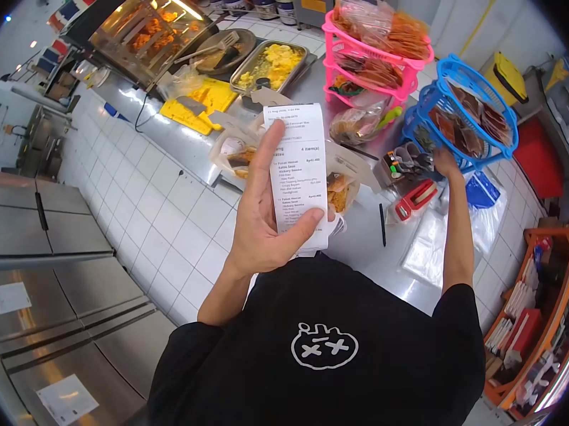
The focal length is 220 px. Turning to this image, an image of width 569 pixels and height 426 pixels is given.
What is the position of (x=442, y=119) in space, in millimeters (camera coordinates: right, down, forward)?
(464, -275, 467)

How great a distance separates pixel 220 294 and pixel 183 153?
2.392 ft

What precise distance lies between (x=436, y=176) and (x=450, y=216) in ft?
1.045

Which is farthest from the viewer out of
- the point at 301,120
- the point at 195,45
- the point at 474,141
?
the point at 195,45

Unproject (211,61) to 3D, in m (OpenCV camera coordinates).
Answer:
(-0.308, -0.664, 0.744)

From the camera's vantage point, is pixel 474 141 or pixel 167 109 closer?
pixel 474 141

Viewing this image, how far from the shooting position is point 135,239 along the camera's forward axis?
5.842 feet

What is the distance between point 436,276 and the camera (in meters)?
0.592

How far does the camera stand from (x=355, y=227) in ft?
2.166

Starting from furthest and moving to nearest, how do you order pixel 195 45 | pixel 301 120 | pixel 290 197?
pixel 195 45 > pixel 290 197 > pixel 301 120

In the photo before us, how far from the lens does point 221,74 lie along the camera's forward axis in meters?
0.773

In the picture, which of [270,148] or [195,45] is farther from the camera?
[195,45]

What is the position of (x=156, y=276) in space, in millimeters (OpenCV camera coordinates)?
(-1182, 582, 1704)

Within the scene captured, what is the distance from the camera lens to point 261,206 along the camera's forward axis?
0.680 feet

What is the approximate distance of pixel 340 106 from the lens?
732 millimetres

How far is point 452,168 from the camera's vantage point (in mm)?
435

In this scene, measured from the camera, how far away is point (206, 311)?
344 millimetres

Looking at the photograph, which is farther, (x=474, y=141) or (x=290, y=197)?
(x=474, y=141)

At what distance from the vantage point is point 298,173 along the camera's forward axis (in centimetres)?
21.4

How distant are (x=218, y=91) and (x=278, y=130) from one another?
2.566 ft

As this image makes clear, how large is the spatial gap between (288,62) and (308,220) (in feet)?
2.455

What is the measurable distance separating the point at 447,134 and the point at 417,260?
407 mm

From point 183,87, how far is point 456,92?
1.013 meters
